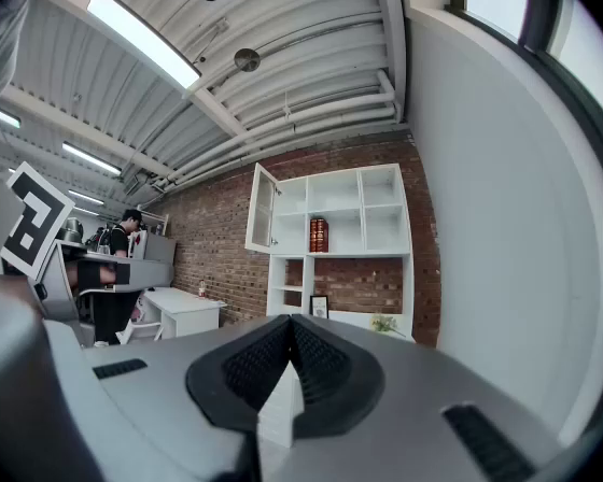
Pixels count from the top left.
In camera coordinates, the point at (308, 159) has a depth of one hundred seventy centimetres.
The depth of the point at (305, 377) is nine centimetres.
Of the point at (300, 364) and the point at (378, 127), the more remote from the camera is the point at (378, 127).
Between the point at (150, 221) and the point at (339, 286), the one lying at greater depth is the point at (150, 221).
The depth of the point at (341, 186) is one hundred thirty-eight centimetres.
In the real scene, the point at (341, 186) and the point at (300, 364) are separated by one hundred forty-five centimetres, point to point.
